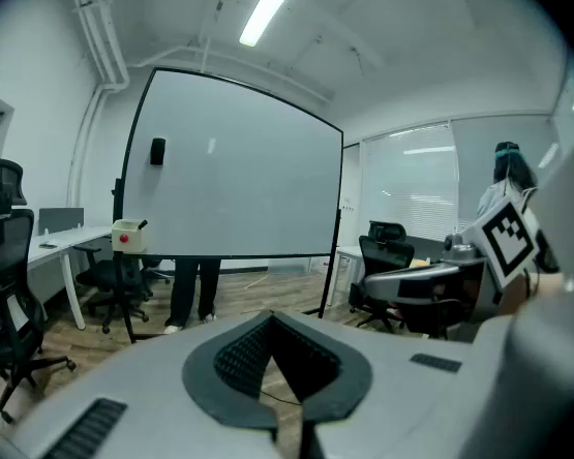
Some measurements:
distance from camera to point (206, 354), in m? Return JSON.

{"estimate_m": 0.05}

What's the camera's distance to the thin dark stick at (140, 223), in m? Return JSON.

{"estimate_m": 0.44}

What depth does the camera see point (294, 307) at, in m? Return JSON.

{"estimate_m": 1.78}

Pick the farther one: point (312, 303) or point (325, 219). Return JSON.

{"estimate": "point (312, 303)"}

Say the depth of point (282, 291). Measure in m. Return JSON.

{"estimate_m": 2.17}

Can you tell how far point (391, 155) is from the camera, in m? Return JSON.

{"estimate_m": 2.01}

Estimate how far from the lens point (309, 345) is. Measure in m. Return JSON.

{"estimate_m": 0.07}

Checking: how far is point (312, 303) from the thin dark stick at (140, 223), in m? Return JSON.

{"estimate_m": 2.00}

